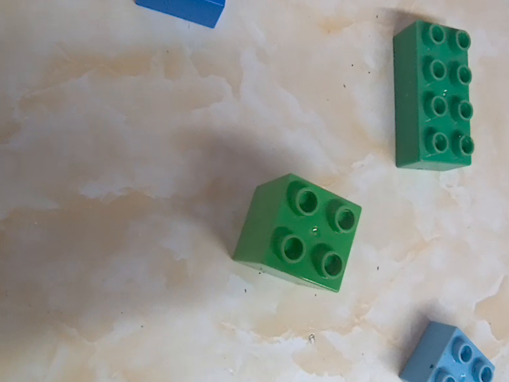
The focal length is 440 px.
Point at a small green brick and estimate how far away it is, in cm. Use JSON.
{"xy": [301, 225], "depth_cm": 15.2}
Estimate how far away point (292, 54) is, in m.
0.20
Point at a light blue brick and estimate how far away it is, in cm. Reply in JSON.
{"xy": [449, 372], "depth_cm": 20.0}
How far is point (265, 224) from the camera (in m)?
0.16
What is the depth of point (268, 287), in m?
0.19
